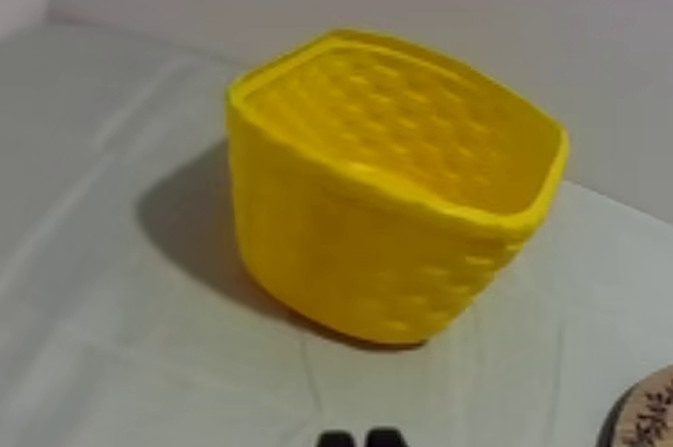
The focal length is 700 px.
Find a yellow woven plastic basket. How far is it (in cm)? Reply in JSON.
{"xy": [397, 159], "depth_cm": 55.8}
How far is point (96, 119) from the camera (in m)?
0.531
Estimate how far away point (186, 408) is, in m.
0.356
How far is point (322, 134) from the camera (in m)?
0.524
